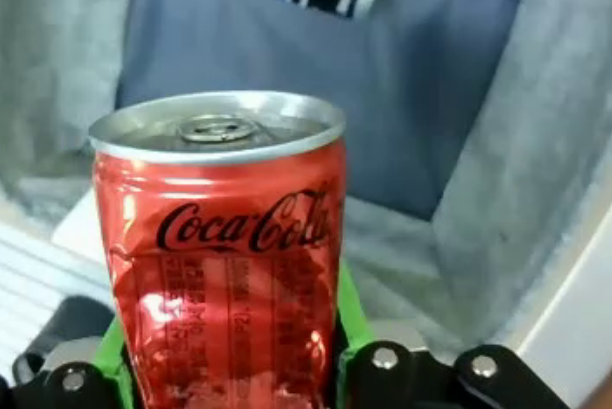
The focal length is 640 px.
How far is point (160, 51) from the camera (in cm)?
35.9
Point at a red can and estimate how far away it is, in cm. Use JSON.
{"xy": [218, 183], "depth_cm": 10.4}
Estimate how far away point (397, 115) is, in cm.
33.9
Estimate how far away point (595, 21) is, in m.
0.25
